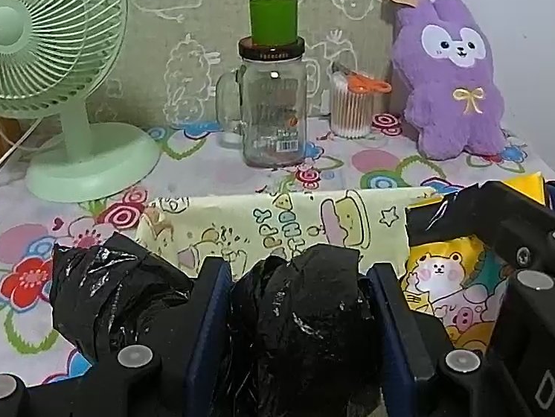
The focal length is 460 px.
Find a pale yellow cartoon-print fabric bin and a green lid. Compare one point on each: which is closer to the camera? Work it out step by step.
Pale yellow cartoon-print fabric bin: pixel (245, 228), depth ≈ 29.8 cm
Green lid: pixel (274, 13), depth ≈ 45.6 cm
Comparison: 29.8 < 45.6
Closer: pale yellow cartoon-print fabric bin
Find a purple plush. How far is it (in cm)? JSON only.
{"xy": [440, 47], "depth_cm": 53.6}
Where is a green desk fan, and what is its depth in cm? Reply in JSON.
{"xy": [22, 0], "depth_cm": 31.8}
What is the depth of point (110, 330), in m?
0.101
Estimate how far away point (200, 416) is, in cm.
6.9
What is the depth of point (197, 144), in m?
0.578
